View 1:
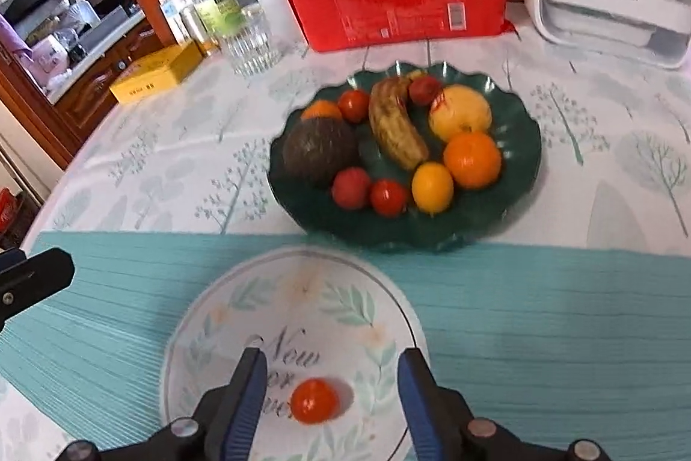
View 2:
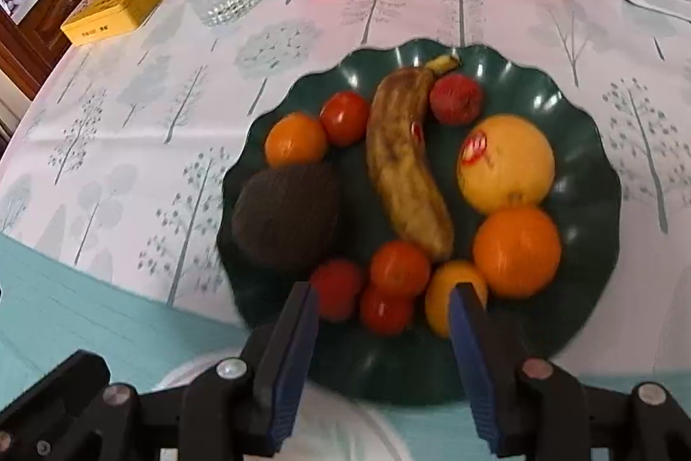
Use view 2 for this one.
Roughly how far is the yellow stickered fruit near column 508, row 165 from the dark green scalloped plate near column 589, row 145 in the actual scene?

Around 71 mm

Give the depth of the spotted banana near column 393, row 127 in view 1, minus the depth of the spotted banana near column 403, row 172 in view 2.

71 mm

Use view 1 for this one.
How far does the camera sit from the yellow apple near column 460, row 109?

Around 262 mm

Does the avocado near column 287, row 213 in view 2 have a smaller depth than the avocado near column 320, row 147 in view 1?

Yes

